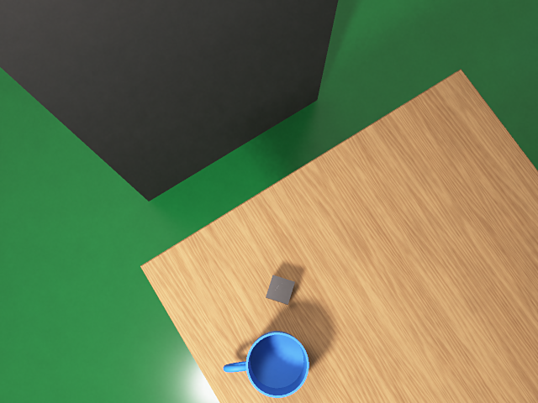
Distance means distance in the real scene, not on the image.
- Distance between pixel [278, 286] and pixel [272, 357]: 4.5 inches
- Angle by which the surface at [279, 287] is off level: 0 degrees
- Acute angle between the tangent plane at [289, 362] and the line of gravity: 90 degrees
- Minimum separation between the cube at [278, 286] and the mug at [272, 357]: 1.7 inches
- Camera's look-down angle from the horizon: 78 degrees
